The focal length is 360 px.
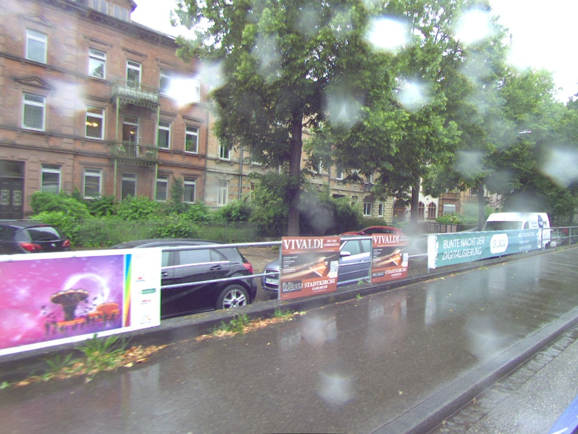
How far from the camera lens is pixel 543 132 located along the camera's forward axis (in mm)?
25681

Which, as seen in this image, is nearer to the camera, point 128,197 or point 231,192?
point 128,197

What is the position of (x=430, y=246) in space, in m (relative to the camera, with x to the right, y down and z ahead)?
(2.99, 0.60, 7.43)

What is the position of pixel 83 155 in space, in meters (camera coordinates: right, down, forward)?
(-12.41, -3.59, 22.29)

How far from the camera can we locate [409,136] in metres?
12.8

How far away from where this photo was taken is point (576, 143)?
26479 mm

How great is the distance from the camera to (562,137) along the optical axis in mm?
26888

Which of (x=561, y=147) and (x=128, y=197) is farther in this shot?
(x=561, y=147)

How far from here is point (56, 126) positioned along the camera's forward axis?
21.2 metres

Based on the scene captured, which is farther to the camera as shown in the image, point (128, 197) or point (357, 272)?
point (128, 197)

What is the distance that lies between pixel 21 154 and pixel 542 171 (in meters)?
40.2

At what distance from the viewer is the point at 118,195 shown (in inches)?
929

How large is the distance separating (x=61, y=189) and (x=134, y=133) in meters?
5.73

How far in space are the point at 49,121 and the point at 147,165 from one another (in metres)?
5.81

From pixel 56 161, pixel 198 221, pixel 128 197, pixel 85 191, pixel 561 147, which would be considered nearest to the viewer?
pixel 198 221

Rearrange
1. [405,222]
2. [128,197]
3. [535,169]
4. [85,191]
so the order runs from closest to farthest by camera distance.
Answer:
[85,191]
[128,197]
[535,169]
[405,222]

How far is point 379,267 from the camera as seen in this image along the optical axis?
6.31 metres

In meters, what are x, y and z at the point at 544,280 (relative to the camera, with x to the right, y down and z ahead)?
(5.36, 1.27, 7.31)

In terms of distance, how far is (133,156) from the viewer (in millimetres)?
22653

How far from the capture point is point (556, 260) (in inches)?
402

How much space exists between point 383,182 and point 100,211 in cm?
1661

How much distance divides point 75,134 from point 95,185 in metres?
3.22

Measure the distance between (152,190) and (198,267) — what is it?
20.6m
